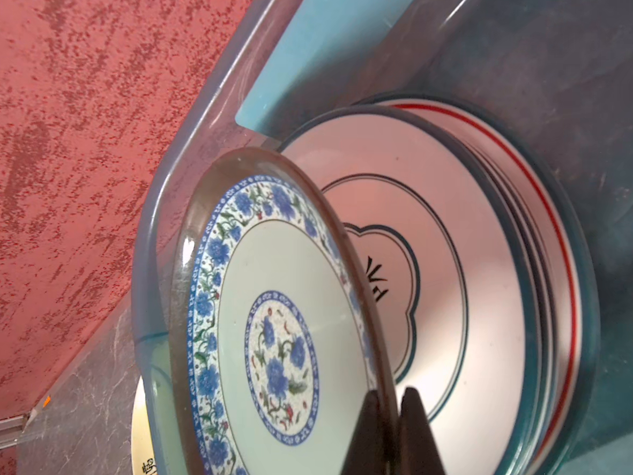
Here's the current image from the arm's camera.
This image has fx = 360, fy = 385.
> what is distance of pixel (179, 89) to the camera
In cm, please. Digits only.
28.7
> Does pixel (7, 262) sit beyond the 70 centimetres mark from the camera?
no
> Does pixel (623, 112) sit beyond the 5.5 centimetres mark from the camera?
yes
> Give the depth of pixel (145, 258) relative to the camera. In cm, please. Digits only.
23.9
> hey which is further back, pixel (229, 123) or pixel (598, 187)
pixel (229, 123)
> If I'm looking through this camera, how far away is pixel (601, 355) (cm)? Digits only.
13.2
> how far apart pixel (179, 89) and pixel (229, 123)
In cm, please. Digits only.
10.5
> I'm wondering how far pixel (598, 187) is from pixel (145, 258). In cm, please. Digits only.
24.4
